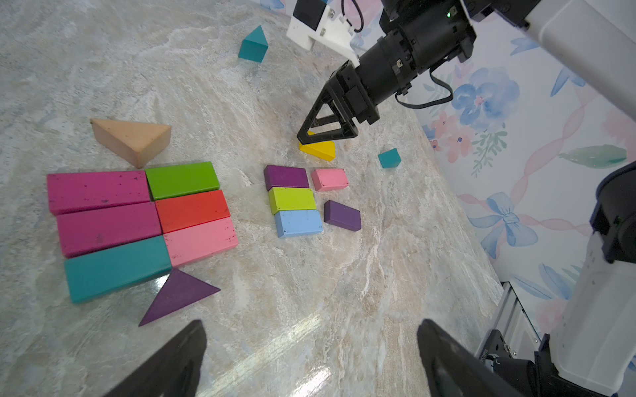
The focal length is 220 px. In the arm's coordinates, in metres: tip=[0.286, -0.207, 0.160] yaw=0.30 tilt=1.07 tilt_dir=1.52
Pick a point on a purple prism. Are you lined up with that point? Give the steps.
Purple prism: pixel (176, 295)
Spot straight below the gripper: (226, 329)
Gap right in the image ≈ -0.050 m
Gap up in the image ≈ 0.022 m
Image right, in the arm's axes = (cos(yaw), sin(yaw)) = (cos(0.30), sin(0.30)) = (0.955, 0.296)
Image up, in the arm's axes = (-sin(yaw), cos(yaw)) = (-0.296, 0.955)
Move = gap right × image right + gap up × image up = -0.050 × (0.955, 0.296) + 0.022 × (-0.296, 0.955) = (-0.054, 0.006) m
Target = tip + move = (0.286, -0.207) + (-0.054, 0.006) = (0.232, -0.201) m
Length of the move = √((-0.054)² + 0.006²) = 0.054 m
Lined up (within 0.02 m)? 0.054 ≥ 0.02, so no
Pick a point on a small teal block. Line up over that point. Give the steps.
Small teal block: pixel (389, 158)
Spot straight below the gripper: (226, 329)
Gap right in the image ≈ 0.270 m
Gap up in the image ≈ 0.292 m
Image right, in the arm's axes = (cos(yaw), sin(yaw)) = (cos(0.30), sin(0.30)) = (0.955, 0.296)
Image up, in the arm's axes = (-sin(yaw), cos(yaw)) = (-0.296, 0.955)
Move = gap right × image right + gap up × image up = 0.270 × (0.955, 0.296) + 0.292 × (-0.296, 0.955) = (0.171, 0.359) m
Target = tip + move = (0.286, -0.207) + (0.171, 0.359) = (0.457, 0.152) m
Length of the move = √(0.171² + 0.359²) = 0.398 m
Lined up before moving (within 0.02 m)? 0.398 ≥ 0.02, so no
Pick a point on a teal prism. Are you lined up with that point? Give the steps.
Teal prism: pixel (253, 46)
Spot straight below the gripper: (226, 329)
Gap right in the image ≈ -0.032 m, ignoring height (the point only appears right of the landing spot because of the viewpoint)
Gap up in the image ≈ 0.353 m
Image right, in the arm's axes = (cos(yaw), sin(yaw)) = (cos(0.30), sin(0.30)) = (0.955, 0.296)
Image up, in the arm's axes = (-sin(yaw), cos(yaw)) = (-0.296, 0.955)
Move = gap right × image right + gap up × image up = -0.032 × (0.955, 0.296) + 0.353 × (-0.296, 0.955) = (-0.135, 0.328) m
Target = tip + move = (0.286, -0.207) + (-0.135, 0.328) = (0.151, 0.121) m
Length of the move = √((-0.135)² + 0.328²) = 0.355 m
Lined up (within 0.02 m)? 0.355 ≥ 0.02, so no
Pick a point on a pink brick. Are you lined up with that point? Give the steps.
Pink brick: pixel (330, 179)
Spot straight below the gripper: (226, 329)
Gap right in the image ≈ 0.114 m
Gap up in the image ≈ 0.189 m
Image right, in the arm's axes = (cos(yaw), sin(yaw)) = (cos(0.30), sin(0.30)) = (0.955, 0.296)
Image up, in the arm's axes = (-sin(yaw), cos(yaw)) = (-0.296, 0.955)
Move = gap right × image right + gap up × image up = 0.114 × (0.955, 0.296) + 0.189 × (-0.296, 0.955) = (0.053, 0.214) m
Target = tip + move = (0.286, -0.207) + (0.053, 0.214) = (0.339, 0.007) m
Length of the move = √(0.053² + 0.214²) = 0.220 m
Lined up (within 0.02 m)? 0.220 ≥ 0.02, so no
